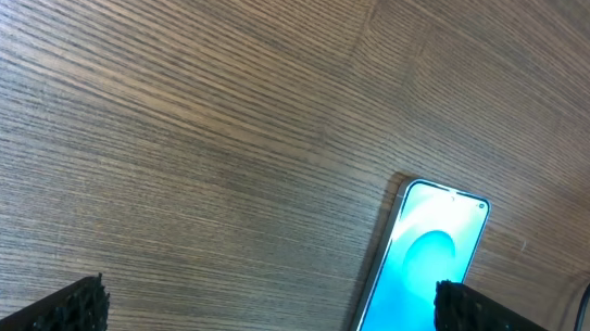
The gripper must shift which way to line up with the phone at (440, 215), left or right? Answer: Right
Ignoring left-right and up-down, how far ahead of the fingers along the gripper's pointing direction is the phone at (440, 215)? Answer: 107 millimeters
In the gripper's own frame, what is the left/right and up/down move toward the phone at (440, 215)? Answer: Right by 98 millimeters, down by 42 millimeters
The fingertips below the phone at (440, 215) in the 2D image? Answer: Yes
